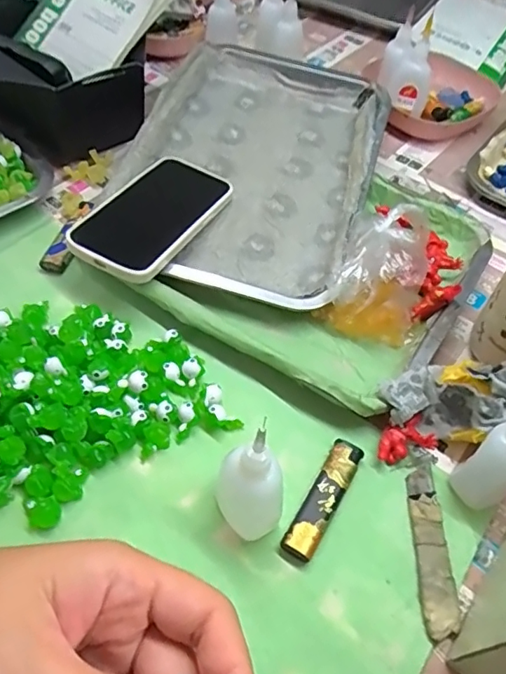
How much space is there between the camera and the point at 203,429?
35.6 centimetres

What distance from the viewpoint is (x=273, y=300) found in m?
0.405

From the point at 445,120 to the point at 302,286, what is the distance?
12.40 inches

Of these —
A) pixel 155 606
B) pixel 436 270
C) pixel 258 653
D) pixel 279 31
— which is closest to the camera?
pixel 155 606

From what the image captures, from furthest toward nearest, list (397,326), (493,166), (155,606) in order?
(493,166) → (397,326) → (155,606)

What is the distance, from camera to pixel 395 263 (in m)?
0.383

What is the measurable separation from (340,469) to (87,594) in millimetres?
195

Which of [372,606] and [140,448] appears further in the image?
[140,448]

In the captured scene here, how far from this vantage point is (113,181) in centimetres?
44.9

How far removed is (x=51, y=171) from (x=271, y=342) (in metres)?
0.291

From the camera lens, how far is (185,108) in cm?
54.7

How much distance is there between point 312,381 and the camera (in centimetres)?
35.2

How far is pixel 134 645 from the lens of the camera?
17.5 cm

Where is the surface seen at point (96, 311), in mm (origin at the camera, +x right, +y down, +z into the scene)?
(-116, -19, 394)

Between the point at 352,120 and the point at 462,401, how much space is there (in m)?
0.342

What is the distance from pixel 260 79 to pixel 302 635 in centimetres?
53.7

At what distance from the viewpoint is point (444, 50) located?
67.9 cm

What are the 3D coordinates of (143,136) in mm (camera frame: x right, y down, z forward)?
(-103, -188, 499)

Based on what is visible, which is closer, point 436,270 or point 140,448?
point 140,448

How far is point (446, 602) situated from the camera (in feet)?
0.966

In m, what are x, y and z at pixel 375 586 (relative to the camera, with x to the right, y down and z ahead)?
(0.070, 0.142, 0.302)

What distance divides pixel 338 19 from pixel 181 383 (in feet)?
2.204
